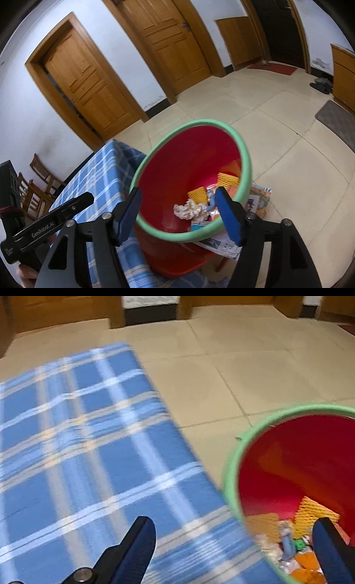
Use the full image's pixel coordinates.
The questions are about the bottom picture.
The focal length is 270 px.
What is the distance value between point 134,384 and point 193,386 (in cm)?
92.6

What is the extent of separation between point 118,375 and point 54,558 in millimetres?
216

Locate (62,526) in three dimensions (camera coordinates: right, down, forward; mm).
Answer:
(-92, 64, 188)

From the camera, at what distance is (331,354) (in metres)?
1.470

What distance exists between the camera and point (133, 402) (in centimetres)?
27.8

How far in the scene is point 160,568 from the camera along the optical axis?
0.543 feet

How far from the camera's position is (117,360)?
1.096ft

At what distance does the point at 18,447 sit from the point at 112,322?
1.575 metres

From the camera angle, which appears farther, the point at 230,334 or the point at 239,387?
the point at 230,334

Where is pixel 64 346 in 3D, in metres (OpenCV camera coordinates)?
(-0.730, -0.574, 1.494)

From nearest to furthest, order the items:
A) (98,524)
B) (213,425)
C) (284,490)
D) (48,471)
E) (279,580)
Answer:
(279,580) → (98,524) → (48,471) → (284,490) → (213,425)

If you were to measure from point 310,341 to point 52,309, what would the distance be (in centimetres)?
183.3

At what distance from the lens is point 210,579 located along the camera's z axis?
15.8 centimetres

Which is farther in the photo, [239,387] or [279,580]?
[239,387]

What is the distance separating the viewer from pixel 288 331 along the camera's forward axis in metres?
1.636

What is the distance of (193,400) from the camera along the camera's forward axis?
44.64 inches

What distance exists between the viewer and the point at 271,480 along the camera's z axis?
389mm

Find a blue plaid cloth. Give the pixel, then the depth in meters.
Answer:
(36,476), 0.218 meters
